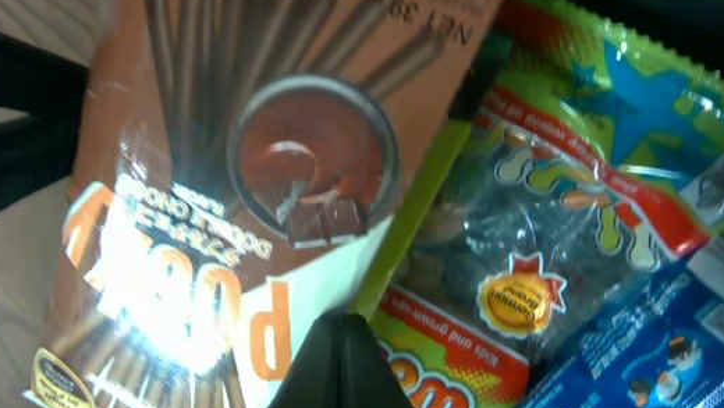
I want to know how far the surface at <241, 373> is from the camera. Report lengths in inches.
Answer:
roughly 3.9 inches
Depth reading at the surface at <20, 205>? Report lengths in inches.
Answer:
roughly 11.2 inches
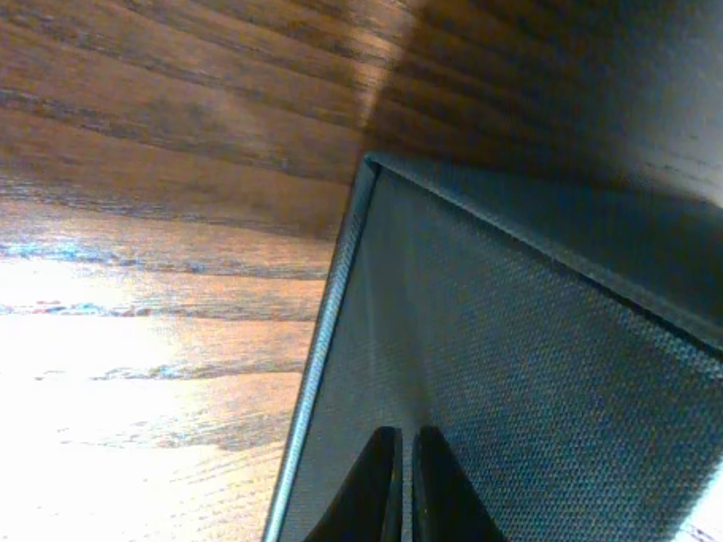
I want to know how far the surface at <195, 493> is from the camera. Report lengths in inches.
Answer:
roughly 5.1 inches
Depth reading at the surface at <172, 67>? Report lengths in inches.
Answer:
roughly 3.2 inches
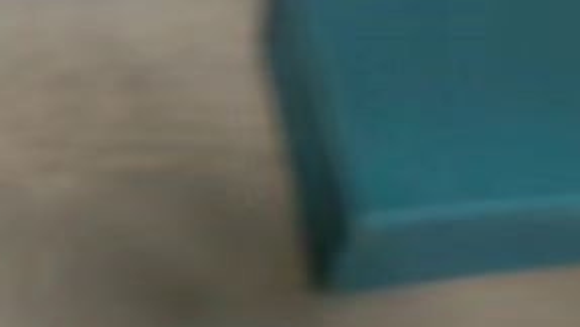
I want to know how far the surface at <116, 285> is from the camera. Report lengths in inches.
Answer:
roughly 13.2 inches
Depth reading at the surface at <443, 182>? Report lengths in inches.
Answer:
roughly 11.7 inches
